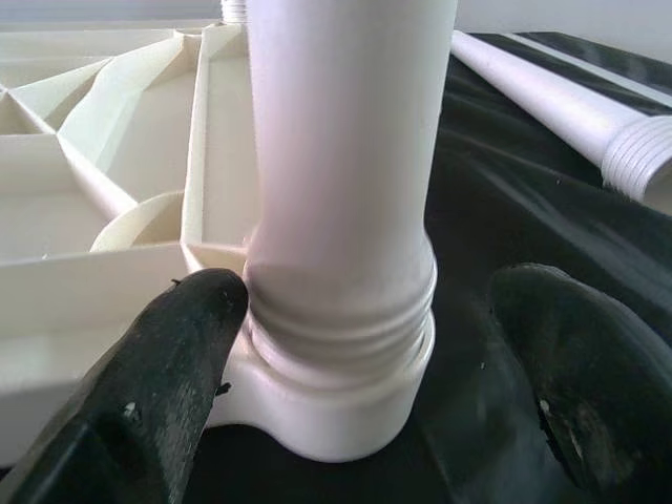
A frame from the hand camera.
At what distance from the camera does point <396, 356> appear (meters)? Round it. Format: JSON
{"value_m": 0.10}
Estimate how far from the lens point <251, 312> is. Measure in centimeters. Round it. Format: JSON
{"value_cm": 10}
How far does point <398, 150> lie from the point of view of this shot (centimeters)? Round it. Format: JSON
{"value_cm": 7}
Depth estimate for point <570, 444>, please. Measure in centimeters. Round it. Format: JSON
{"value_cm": 7}
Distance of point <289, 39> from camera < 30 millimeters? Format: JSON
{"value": false}
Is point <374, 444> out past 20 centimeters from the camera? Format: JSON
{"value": false}
